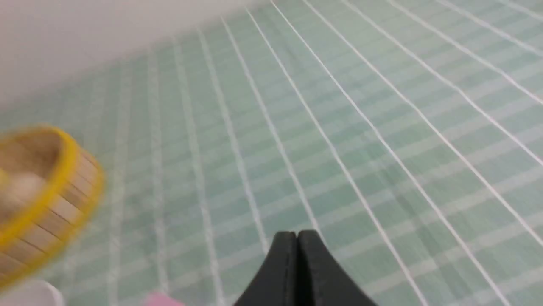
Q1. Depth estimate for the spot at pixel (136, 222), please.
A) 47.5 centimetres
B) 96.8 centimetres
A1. A) 47.5 centimetres

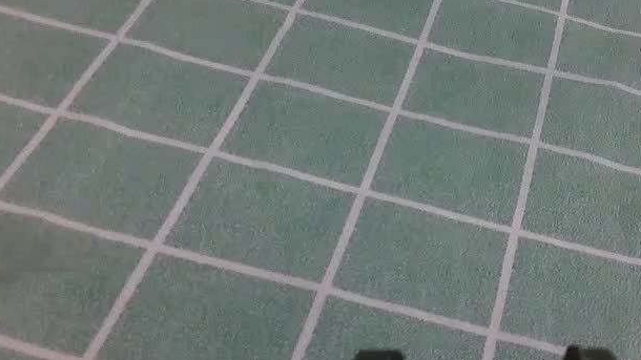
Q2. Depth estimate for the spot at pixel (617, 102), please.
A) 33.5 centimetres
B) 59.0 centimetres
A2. A) 33.5 centimetres

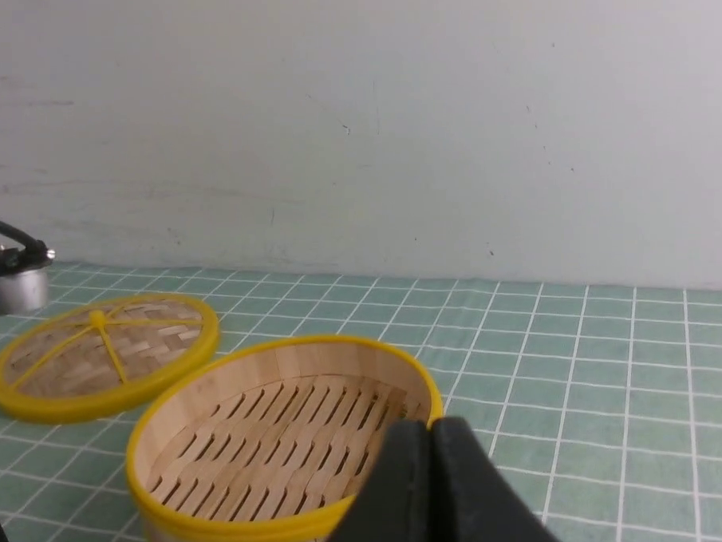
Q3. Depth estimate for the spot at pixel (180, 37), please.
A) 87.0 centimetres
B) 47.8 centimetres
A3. A) 87.0 centimetres

